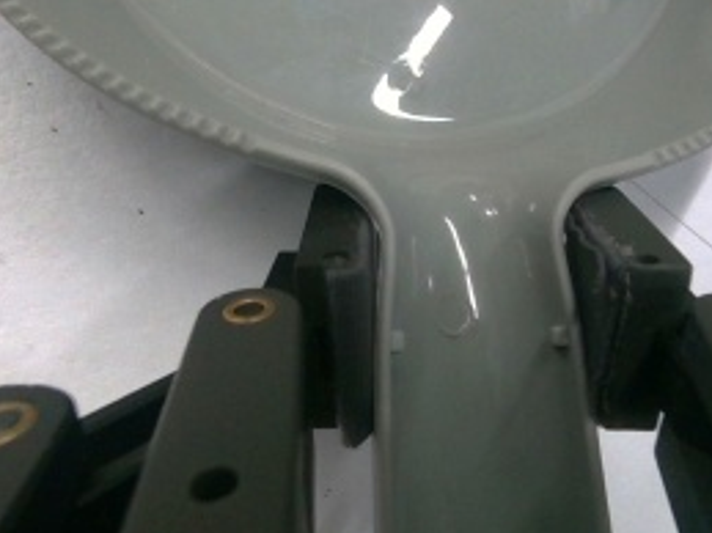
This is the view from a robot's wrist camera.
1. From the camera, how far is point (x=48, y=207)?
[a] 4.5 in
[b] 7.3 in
[a] 4.5 in
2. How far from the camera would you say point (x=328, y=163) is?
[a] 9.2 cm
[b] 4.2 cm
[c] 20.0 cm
[a] 9.2 cm
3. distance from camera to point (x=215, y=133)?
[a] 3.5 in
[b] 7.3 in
[a] 3.5 in
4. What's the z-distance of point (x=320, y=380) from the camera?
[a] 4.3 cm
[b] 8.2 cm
[b] 8.2 cm
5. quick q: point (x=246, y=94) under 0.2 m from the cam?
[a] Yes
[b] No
[a] Yes
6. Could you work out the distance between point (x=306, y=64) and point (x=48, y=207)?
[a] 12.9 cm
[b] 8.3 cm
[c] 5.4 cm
[c] 5.4 cm
